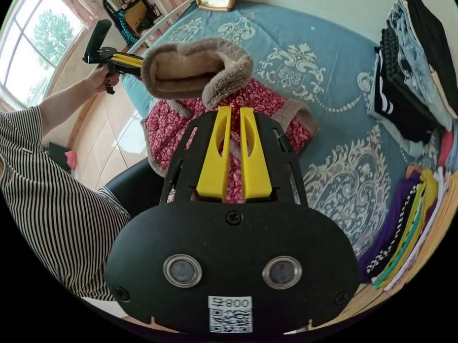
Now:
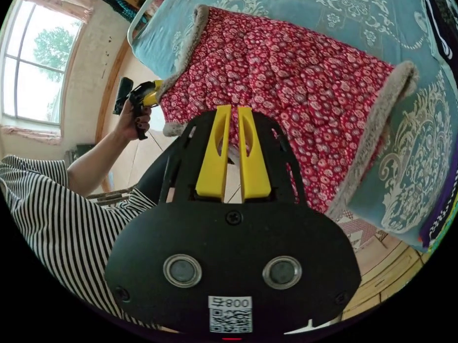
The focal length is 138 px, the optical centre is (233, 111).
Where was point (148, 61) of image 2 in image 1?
[131, 94]
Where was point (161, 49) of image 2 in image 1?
[142, 87]
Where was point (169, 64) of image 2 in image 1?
[145, 102]
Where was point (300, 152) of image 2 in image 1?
hidden
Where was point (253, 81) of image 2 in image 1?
hidden
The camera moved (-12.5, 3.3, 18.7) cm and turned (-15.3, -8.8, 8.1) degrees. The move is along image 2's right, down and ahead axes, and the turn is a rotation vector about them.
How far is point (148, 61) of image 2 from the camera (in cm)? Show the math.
Same point in image 1: (131, 94)
Lens distortion: too large to triangulate
Depth ≈ 66.7 cm
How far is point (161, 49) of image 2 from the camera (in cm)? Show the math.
Same point in image 1: (142, 87)
Lens distortion: too large to triangulate
Depth ≈ 62.1 cm
